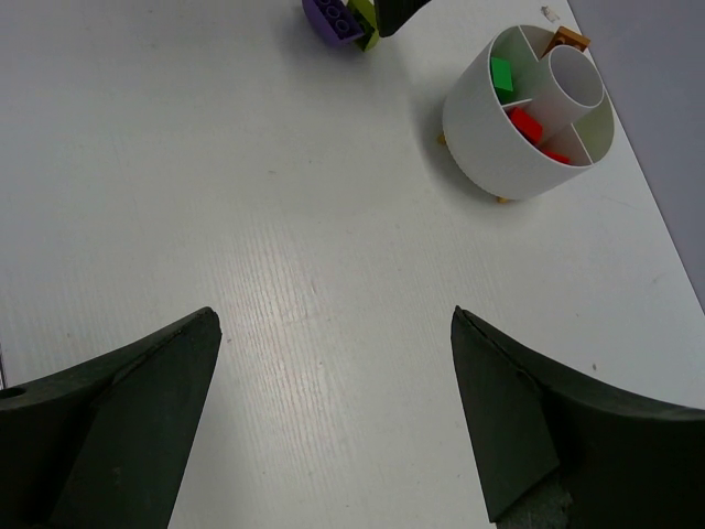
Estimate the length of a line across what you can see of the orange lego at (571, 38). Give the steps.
Actual size ≈ 3.2 cm
Endpoints: (550, 40), (587, 37)
Size in pixels = sqrt((587 - 550)^2 + (40 - 37)^2) = 37 px
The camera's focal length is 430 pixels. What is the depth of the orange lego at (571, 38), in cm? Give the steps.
Depth = focal length * actual size / size in pixels = 430 * 3.2 / 37 = 37.2 cm
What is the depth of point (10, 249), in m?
0.280
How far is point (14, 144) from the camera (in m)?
0.298
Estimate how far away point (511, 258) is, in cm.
44.0
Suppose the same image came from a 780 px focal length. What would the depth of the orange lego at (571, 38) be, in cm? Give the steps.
Depth = focal length * actual size / size in pixels = 780 * 3.2 / 37 = 67.5 cm
